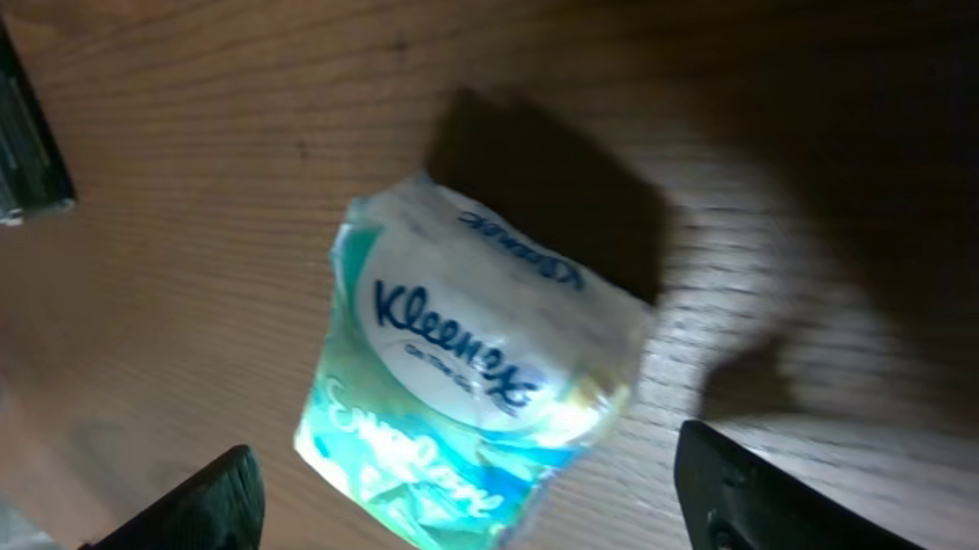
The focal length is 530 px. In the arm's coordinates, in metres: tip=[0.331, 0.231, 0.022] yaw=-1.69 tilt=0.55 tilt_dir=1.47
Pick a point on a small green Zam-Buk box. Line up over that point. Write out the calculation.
Small green Zam-Buk box: pixel (2, 177)
Going straight down, the gripper lands at: (459, 470)
Gap right in the picture ≈ -0.188 m
Gap up in the picture ≈ 0.029 m
Picture right, in the arm's axes = (cos(yaw), sin(yaw)) = (cos(-1.69), sin(-1.69)) = (-0.119, -0.993)
Picture up, in the arm's axes = (-sin(yaw), cos(yaw)) = (0.993, -0.119)
Move = gap right × picture right + gap up × picture up = -0.188 × (-0.119, -0.993) + 0.029 × (0.993, -0.119) = (0.051, 0.183) m
New position = tip + move = (0.331, 0.231) + (0.051, 0.183) = (0.382, 0.414) m
Distance to move = √(0.051² + 0.183²) = 0.190 m
Lined up before moving (within 0.02 m)? 0.190 ≥ 0.02, so no
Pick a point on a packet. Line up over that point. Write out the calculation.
Packet: pixel (477, 372)
Going straight down, the gripper lands at: (459, 470)
Gap right in the picture ≈ 0.005 m
Gap up in the picture ≈ 0.024 m
Picture right, in the arm's axes = (cos(yaw), sin(yaw)) = (cos(-1.69), sin(-1.69)) = (-0.119, -0.993)
Picture up, in the arm's axes = (-sin(yaw), cos(yaw)) = (0.993, -0.119)
Move = gap right × picture right + gap up × picture up = 0.005 × (-0.119, -0.993) + 0.024 × (0.993, -0.119) = (0.023, -0.008) m
New position = tip + move = (0.331, 0.231) + (0.023, -0.008) = (0.354, 0.223) m
Distance to move = √(0.023² + (-0.008)²) = 0.024 m
Lined up before moving (within 0.02 m)? 0.024 ≥ 0.02, so no
